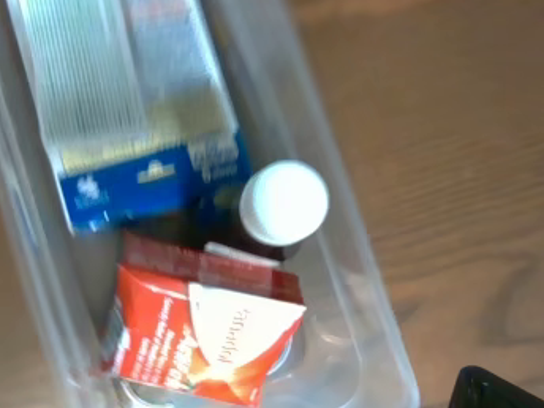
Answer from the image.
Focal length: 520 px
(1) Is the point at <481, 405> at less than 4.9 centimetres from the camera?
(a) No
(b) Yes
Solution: (a) No
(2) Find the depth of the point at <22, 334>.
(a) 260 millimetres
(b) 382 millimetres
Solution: (a) 260 millimetres
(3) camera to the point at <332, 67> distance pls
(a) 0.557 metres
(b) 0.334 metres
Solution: (b) 0.334 metres
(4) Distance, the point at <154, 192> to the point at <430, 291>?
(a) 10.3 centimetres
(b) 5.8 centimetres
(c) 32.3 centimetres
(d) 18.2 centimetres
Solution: (d) 18.2 centimetres
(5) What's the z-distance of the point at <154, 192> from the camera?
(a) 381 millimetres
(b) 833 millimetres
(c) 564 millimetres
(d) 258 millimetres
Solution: (d) 258 millimetres
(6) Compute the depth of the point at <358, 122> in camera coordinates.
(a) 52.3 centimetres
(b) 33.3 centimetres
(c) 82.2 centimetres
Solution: (b) 33.3 centimetres
